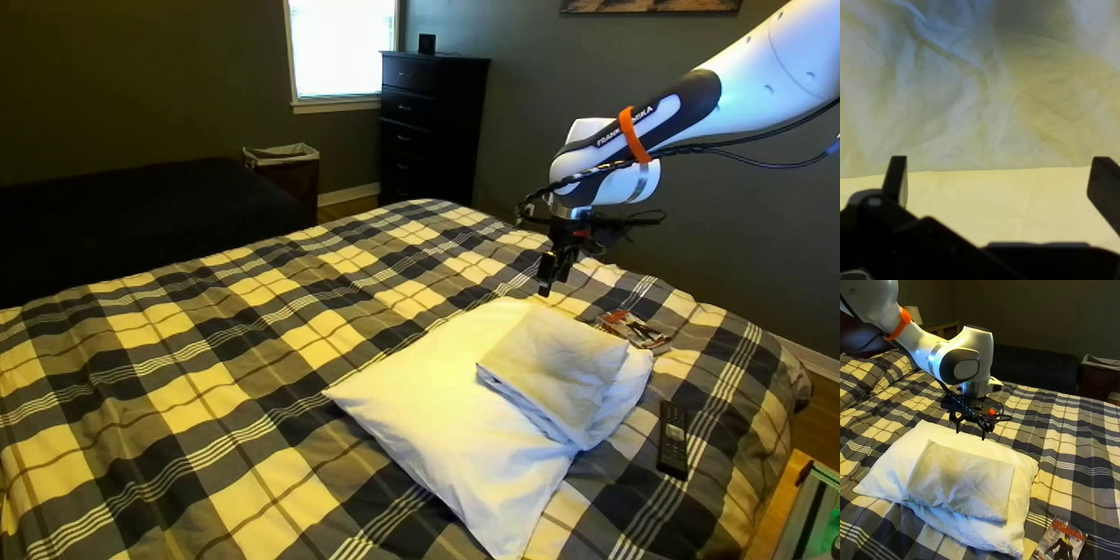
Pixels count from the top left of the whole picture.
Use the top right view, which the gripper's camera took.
Checking: how far is pixel [947, 129] from my camera right now? Roughly is fine. I'd say 30 cm.
How far does the camera sit from the pillowcase @ [958, 81]? Roughly is fine. It's 29 cm away.
Estimate, in the real 3D scene, the distance from pixel [963, 55] to the pillowcase @ [958, 81]. Roughly is fine. It's about 2 cm.
Depth estimate for pixel [1078, 127], please. Roughly is fine. It's roughly 32 cm from the lens.
Does pixel [983, 86] fall at a range of less than 10 cm from the camera? Reply YES or NO. NO
What distance is pixel [1018, 137] from the camera at? Roughly is fine. The depth is 32 cm.
Which object lies further away from the lens, pixel [1075, 8] or pixel [1035, 194]? I think pixel [1035, 194].
